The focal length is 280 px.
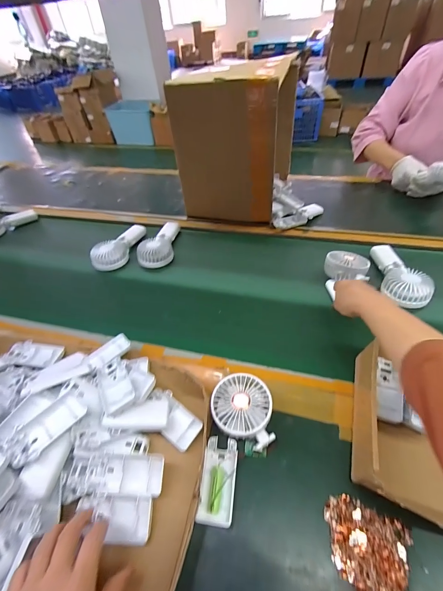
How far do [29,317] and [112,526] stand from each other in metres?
0.877

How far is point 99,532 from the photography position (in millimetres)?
294

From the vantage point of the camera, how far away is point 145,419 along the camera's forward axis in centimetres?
39.6

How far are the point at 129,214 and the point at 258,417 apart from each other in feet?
2.299

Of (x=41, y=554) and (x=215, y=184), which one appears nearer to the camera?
(x=41, y=554)

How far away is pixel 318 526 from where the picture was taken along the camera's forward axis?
33.8 cm

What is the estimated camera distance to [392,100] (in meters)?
0.893

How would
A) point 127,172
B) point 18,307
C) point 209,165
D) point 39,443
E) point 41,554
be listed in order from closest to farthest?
1. point 41,554
2. point 39,443
3. point 209,165
4. point 18,307
5. point 127,172

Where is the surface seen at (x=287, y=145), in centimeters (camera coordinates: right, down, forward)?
(20.2, -46.1, 84.7)

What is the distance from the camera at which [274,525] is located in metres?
0.341

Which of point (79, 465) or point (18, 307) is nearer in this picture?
point (79, 465)

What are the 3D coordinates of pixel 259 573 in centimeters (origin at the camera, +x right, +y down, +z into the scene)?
(4.3, 31.6, 31.2)

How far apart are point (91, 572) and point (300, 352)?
54.9 cm

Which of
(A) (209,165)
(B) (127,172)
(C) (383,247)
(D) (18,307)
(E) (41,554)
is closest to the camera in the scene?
(E) (41,554)

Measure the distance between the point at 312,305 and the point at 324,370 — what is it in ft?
0.522

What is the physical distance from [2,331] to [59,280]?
55.4 cm

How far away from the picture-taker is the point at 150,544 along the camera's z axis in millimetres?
329

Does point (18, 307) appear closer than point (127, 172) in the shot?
Yes

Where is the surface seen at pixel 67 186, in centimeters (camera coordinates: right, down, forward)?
(-62.4, -44.1, 111.4)

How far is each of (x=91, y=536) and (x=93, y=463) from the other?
0.081 m

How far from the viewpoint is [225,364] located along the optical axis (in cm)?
48.2

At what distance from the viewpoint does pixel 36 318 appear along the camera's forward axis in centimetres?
100.9

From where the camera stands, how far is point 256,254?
734mm
